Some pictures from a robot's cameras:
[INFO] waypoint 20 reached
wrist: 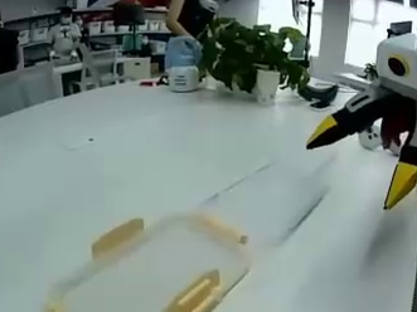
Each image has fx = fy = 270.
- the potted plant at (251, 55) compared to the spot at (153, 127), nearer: the spot at (153, 127)
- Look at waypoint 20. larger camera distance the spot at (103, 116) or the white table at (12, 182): the spot at (103, 116)
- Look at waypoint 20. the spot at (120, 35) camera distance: 466.4 centimetres
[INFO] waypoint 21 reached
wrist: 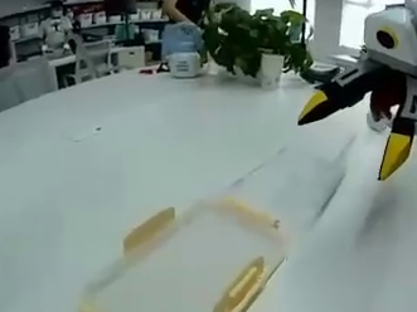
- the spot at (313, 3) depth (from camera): 466.6 centimetres
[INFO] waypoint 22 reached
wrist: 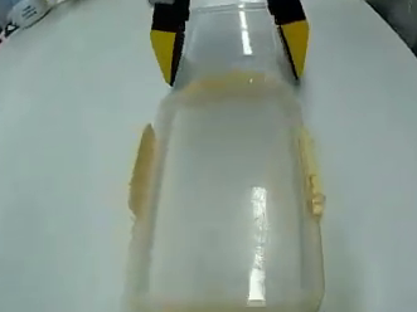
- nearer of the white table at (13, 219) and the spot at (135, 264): the spot at (135, 264)
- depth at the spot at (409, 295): 10.7 centimetres
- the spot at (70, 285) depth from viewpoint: 14.9 centimetres
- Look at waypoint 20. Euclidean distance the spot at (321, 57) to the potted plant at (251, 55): 511.8 centimetres
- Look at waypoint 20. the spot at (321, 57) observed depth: 501.4 centimetres
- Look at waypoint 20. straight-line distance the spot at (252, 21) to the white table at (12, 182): 650.6 centimetres
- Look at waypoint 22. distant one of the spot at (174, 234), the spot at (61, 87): the spot at (61, 87)
